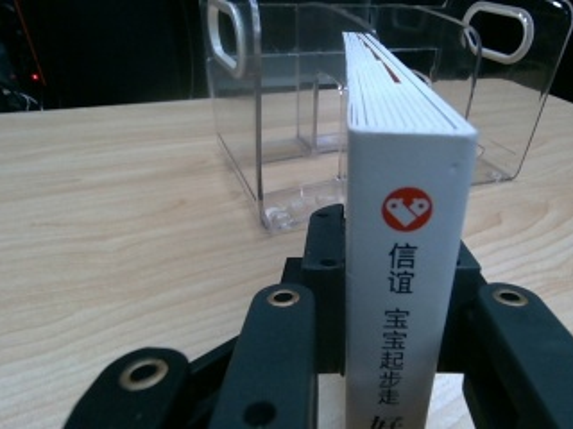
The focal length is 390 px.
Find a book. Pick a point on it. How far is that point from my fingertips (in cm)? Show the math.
Where the fingertips would meet: pixel (368, 240), depth: about 11.4 cm
Book: pixel (412, 138), depth: about 5.6 cm
Forward = object depth - fingertip depth = 5.6 - 11.4 = -5.8 cm
Right of the fingertips: about 0.2 cm
Down from the fingertips: about -1.9 cm
Total distance = sqrt(forward^2 + right^2 + down^2) = sqrt((-5.8)^2 + 0.2^2 + (-1.9)^2) = 6.1 cm
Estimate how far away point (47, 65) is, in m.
1.63
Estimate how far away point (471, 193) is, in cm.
33.0
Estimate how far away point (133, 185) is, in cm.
30.9
